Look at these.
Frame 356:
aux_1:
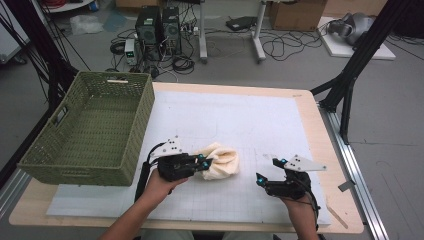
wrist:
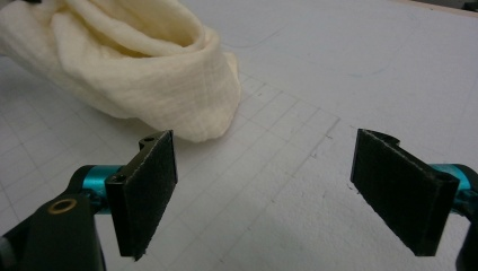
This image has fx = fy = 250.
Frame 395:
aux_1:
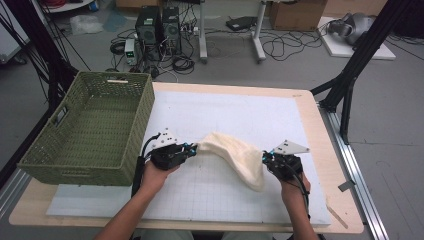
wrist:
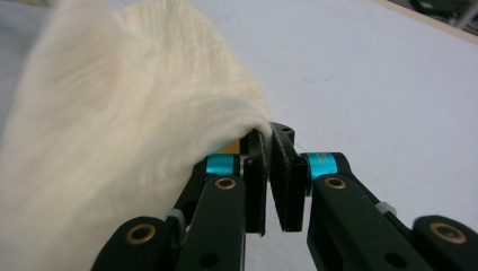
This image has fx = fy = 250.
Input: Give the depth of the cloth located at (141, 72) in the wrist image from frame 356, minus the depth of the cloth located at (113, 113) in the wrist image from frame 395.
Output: -2.5cm.
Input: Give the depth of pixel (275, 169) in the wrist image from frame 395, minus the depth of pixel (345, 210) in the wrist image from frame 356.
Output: -6.1cm.
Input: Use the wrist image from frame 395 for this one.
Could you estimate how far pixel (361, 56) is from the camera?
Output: 24.8cm.
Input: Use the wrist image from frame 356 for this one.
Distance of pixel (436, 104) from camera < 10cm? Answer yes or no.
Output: No.
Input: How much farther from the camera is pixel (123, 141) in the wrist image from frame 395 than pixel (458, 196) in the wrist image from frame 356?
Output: 9.8cm.
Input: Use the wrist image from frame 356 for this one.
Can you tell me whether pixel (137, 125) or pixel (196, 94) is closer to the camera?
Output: Pixel (196, 94).
